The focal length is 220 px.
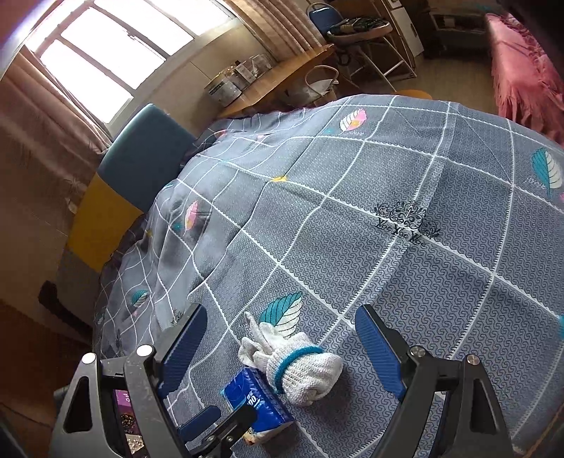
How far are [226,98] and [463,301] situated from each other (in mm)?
1199

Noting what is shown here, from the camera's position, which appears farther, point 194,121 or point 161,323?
point 194,121

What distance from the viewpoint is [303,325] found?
207 millimetres

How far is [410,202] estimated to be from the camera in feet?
0.630

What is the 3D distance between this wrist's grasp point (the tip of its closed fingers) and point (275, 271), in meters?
0.133

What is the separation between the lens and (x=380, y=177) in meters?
0.229

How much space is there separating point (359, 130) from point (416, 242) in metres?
0.211

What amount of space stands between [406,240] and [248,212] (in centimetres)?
24.2

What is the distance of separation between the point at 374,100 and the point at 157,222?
23.07 inches

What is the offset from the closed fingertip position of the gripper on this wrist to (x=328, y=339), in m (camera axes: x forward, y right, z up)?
(0.056, 0.043, -0.050)

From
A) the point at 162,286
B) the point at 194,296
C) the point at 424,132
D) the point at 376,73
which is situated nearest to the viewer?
the point at 424,132

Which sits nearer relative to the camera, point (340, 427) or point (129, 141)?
point (340, 427)

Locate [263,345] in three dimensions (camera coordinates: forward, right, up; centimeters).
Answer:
(18.1, -1.5, -9.0)

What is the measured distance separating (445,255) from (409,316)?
0.206ft

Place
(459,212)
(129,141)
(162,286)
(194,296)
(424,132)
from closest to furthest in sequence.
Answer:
(459,212) → (424,132) → (194,296) → (162,286) → (129,141)

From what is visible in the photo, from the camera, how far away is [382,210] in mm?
211

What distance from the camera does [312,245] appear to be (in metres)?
0.246

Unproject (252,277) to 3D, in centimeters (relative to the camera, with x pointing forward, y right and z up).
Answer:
(28.1, -3.7, -4.1)

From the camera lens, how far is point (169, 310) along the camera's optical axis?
1.203ft

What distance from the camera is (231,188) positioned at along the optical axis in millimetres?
390

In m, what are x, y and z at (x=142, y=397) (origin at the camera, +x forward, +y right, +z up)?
(0.044, -0.043, -0.047)

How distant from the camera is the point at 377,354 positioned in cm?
8.2

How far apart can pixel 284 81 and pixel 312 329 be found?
0.786 m

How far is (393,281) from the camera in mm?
171

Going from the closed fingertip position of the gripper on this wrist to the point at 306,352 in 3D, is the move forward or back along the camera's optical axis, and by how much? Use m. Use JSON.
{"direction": "forward", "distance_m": 0.029}

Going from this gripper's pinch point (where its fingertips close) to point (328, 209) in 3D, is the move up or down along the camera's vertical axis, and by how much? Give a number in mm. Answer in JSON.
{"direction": "up", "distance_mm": 81}

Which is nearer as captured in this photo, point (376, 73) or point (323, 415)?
point (323, 415)
